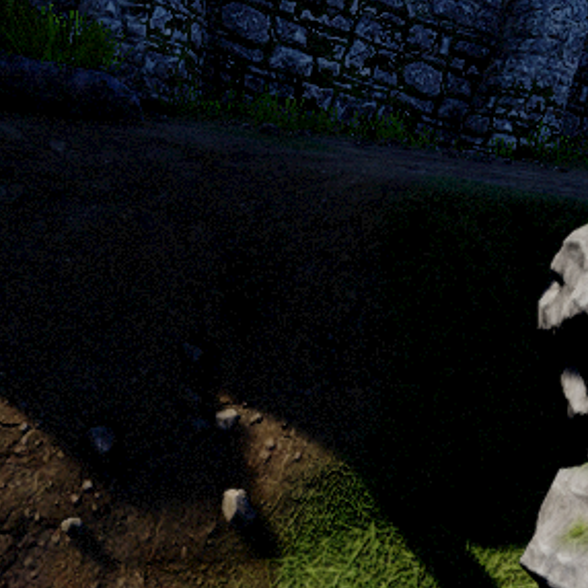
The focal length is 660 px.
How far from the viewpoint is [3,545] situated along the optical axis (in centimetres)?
481

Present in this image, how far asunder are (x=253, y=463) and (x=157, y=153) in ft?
16.5

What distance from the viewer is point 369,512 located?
598 centimetres

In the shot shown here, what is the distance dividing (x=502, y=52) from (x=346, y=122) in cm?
471

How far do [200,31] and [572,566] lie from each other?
13982 millimetres

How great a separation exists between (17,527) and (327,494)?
2.67 meters

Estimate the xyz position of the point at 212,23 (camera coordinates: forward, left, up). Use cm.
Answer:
(1575, 189, 620)

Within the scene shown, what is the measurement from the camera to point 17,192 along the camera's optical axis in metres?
7.59

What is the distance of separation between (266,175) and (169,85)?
620 centimetres

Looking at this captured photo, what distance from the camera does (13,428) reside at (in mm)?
5475

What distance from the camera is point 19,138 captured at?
8.53 metres

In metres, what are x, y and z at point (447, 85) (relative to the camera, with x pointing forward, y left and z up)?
(18.28, -4.13, 5.56)

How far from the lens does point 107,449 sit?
5.54 meters

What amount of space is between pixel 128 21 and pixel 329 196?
7.89 meters

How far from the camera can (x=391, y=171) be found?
9134 mm

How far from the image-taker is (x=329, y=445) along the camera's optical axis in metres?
6.20

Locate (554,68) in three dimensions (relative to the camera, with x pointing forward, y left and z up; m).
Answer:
(17.67, -6.76, 5.79)

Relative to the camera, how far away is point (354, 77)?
56.8 ft
